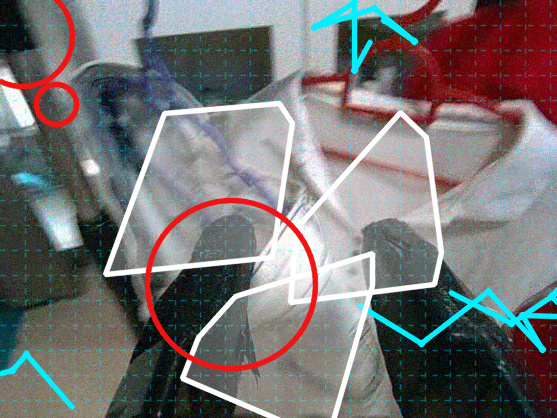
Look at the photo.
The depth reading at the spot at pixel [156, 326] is 6.4 centimetres.
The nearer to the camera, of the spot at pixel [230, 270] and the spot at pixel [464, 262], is the spot at pixel [230, 270].
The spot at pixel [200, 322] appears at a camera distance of 6.1 centimetres.
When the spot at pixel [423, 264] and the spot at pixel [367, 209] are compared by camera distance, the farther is the spot at pixel [367, 209].
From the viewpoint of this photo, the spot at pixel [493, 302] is 29.3 centimetres away.
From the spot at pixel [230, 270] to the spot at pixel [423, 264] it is 4.0 centimetres.
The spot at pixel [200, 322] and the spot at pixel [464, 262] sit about 28.5 centimetres from each other.
